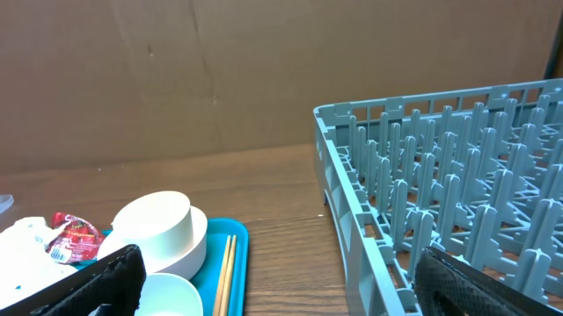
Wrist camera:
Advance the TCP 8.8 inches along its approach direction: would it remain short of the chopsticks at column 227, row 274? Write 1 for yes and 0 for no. 0
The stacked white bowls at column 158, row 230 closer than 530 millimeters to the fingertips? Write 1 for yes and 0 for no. 1
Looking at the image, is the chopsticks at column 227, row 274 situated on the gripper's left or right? Left
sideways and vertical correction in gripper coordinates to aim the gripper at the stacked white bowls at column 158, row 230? Left by 4.6 inches, then down by 4.2 inches
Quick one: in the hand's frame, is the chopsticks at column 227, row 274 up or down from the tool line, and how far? Down by 7.1 inches
